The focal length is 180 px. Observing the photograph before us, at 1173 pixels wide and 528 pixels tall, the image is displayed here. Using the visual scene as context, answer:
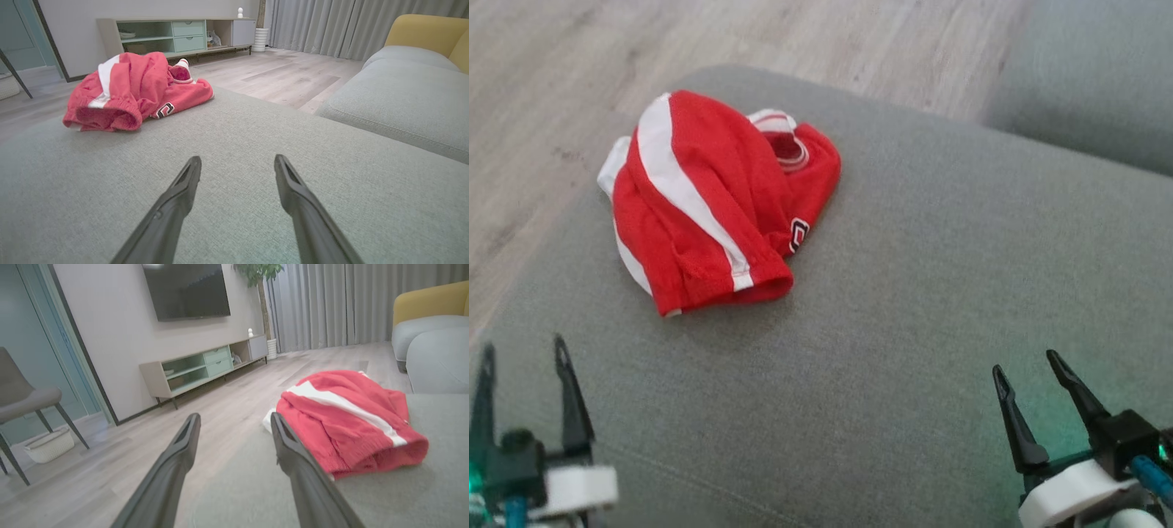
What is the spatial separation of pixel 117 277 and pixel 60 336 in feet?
3.75

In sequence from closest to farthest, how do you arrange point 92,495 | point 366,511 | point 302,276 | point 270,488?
point 366,511
point 270,488
point 92,495
point 302,276

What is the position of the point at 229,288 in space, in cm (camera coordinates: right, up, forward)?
(-9.0, 176.5, 270.6)

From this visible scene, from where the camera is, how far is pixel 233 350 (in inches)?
111.98

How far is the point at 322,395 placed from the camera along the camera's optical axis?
0.912 feet

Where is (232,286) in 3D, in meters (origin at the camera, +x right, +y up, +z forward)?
(-0.035, 1.827, 2.764)

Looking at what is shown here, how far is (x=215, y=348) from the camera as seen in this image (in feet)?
7.06

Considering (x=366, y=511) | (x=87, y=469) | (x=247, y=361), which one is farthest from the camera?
(x=247, y=361)

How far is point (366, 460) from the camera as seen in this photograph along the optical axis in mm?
215

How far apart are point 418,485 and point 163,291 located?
2328 millimetres

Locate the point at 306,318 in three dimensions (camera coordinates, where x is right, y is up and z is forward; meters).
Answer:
(1.386, 1.656, 3.424)

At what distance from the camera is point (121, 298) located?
5.437ft

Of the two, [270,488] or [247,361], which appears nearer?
[270,488]

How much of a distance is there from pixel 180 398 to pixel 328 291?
310.6cm

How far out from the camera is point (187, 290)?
208.5cm

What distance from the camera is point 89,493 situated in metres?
0.90

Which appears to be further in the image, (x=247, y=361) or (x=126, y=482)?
(x=247, y=361)

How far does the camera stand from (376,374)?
1.55 meters

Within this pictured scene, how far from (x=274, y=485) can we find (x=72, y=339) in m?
1.97

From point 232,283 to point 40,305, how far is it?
243.6 centimetres

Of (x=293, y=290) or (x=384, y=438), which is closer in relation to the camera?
(x=384, y=438)

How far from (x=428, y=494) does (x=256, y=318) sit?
139.15 inches

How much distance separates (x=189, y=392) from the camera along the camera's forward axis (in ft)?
8.01
